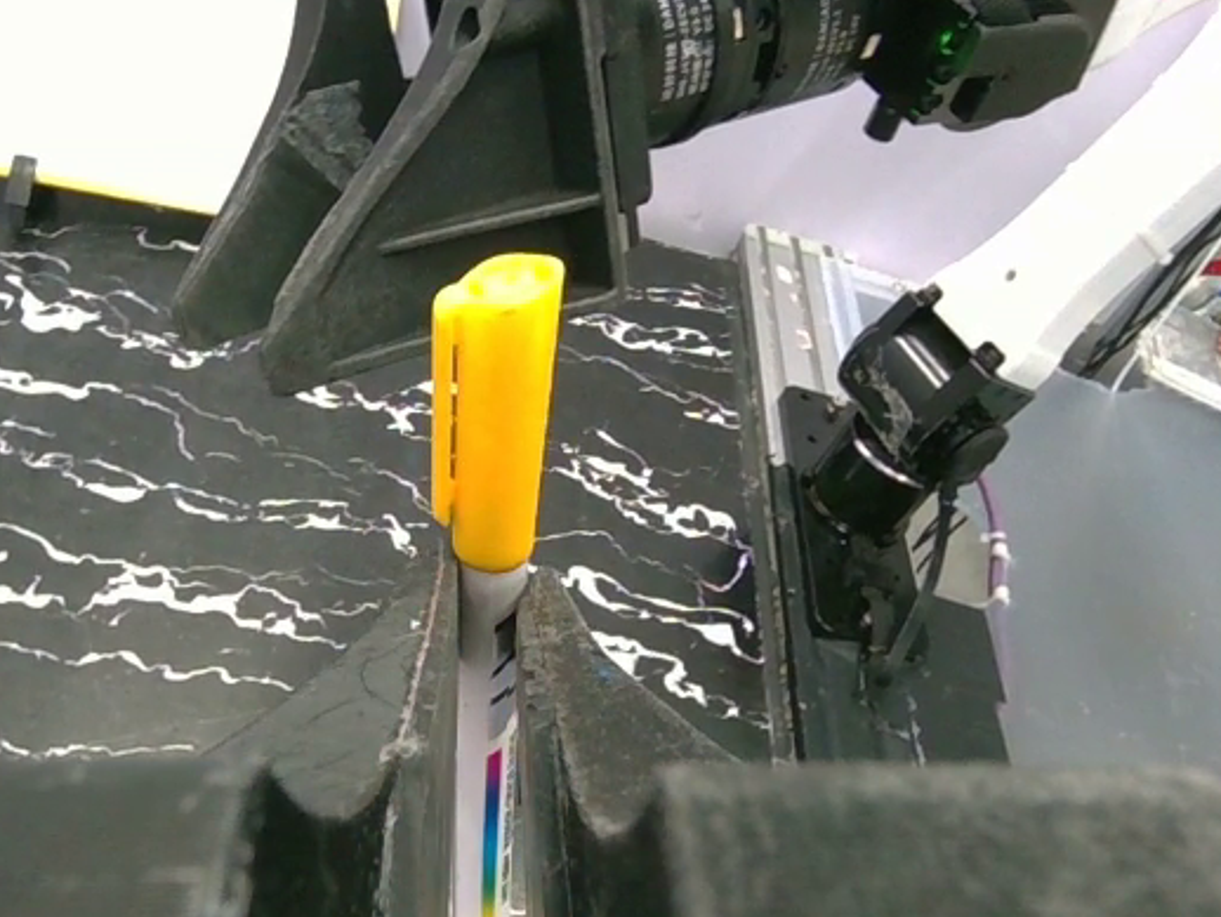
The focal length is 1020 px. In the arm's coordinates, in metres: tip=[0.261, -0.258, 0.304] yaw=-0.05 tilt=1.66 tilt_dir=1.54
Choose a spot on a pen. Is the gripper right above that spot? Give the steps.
Pen: at (496, 312)
Where the gripper would land: (489, 592)
Offset right in the image: about -0.013 m
Offset up in the image: about -0.002 m
Image right, in the arm's axes = (cos(yaw), sin(yaw)) = (cos(-0.05), sin(-0.05)) = (0.999, -0.050)
Image up, in the arm's axes = (-sin(yaw), cos(yaw)) = (0.050, 0.999)
Move = offset right * image right + offset up * image up = -0.013 * (0.999, -0.050) + (-0.002) * (0.050, 0.999) = (-0.013, -0.001) m
Goal = tip + move = (0.261, -0.258) + (-0.013, -0.001) = (0.248, -0.259) m
Length of the move = sqrt((-0.013)^2 + (-0.001)^2) = 0.013 m
Lined up (within 0.02 m)? 0.013 < 0.02, so yes
